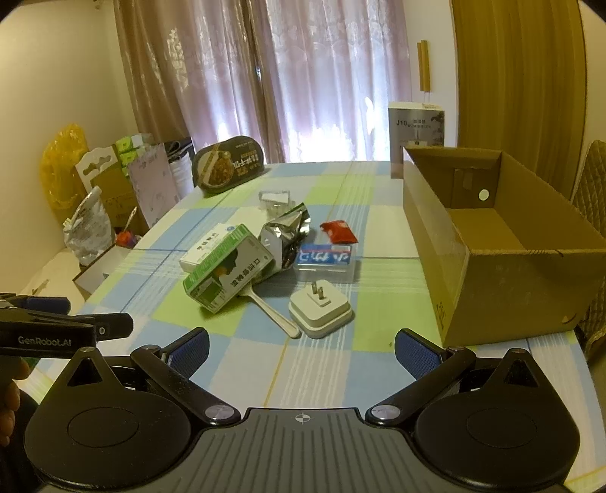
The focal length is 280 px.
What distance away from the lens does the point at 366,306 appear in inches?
13.85

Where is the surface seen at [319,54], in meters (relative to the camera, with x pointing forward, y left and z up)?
(1.248, -0.101, 1.133)

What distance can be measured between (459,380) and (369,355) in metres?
0.233

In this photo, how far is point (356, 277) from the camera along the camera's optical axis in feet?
1.310

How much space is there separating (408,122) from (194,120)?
1511mm

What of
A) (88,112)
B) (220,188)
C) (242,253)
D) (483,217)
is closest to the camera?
(242,253)

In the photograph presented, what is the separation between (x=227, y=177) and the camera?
0.716 meters

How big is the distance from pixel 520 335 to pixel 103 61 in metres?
2.506

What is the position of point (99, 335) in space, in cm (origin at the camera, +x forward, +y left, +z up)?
(14.8, 13.3, -4.8)

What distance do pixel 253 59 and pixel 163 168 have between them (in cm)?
78.9

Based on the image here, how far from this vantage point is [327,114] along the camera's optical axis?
146.6cm

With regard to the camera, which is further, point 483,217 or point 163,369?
point 483,217

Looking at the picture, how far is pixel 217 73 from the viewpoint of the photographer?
135.2cm

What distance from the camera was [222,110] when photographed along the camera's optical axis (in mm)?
1496

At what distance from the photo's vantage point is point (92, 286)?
33.69 inches

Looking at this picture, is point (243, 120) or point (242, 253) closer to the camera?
point (242, 253)

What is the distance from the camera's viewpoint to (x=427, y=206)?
1.109 ft

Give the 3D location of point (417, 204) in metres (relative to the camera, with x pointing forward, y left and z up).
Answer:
(0.399, -0.175, 0.087)

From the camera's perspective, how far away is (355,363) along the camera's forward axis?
0.286 m

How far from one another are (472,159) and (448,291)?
33.6 cm

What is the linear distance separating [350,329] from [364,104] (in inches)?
56.63

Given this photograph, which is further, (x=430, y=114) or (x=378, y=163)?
(x=378, y=163)

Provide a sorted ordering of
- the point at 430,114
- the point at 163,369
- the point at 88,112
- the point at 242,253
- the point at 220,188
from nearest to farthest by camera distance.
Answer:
the point at 163,369, the point at 242,253, the point at 430,114, the point at 220,188, the point at 88,112
